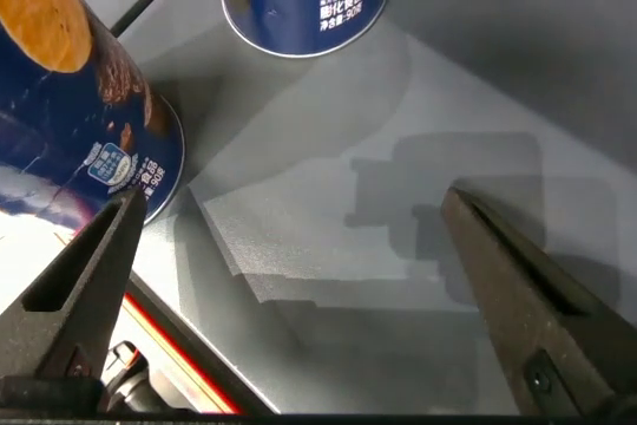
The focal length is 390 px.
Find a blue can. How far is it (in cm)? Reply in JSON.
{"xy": [294, 28], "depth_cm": 13.1}
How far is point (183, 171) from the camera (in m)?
0.144
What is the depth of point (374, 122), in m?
0.139
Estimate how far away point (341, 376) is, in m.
0.122
